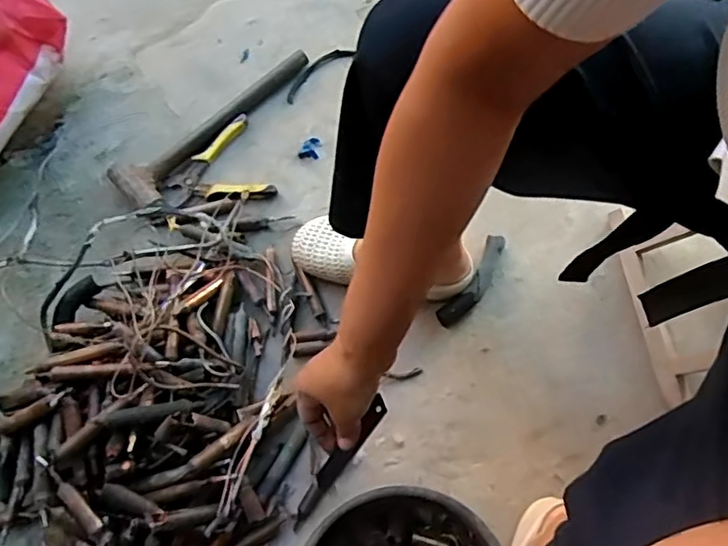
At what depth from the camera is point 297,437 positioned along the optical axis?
79.4 centimetres

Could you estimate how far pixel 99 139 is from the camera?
3.006ft

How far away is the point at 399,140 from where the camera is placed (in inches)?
15.08

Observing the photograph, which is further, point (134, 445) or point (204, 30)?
point (204, 30)

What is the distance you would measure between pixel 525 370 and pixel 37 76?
0.831 m

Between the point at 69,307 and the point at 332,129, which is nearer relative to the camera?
the point at 69,307

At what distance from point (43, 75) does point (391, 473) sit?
30.38 inches

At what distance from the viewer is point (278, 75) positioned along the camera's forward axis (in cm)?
96.4

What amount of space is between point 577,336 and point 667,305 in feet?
1.082

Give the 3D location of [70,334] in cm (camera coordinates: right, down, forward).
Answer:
(-36.4, 7.7, 76.2)

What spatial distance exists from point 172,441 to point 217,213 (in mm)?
326

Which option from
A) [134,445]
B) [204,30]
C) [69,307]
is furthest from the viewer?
[204,30]

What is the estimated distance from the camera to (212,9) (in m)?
1.061

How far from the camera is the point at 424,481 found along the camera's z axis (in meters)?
0.773

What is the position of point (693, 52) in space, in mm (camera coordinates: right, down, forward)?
(244, -163, 434)

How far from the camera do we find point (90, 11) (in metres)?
1.079

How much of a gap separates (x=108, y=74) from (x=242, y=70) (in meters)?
0.222

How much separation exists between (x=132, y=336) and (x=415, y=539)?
0.419 metres

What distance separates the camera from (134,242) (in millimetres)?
812

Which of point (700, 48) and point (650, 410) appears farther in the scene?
point (650, 410)

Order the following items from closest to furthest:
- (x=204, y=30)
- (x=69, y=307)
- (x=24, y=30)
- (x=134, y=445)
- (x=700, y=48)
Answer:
(x=700, y=48), (x=134, y=445), (x=69, y=307), (x=24, y=30), (x=204, y=30)

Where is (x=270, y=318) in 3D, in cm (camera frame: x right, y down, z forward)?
(-13.1, 6.4, 85.1)

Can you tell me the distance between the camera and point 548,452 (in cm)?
77.7
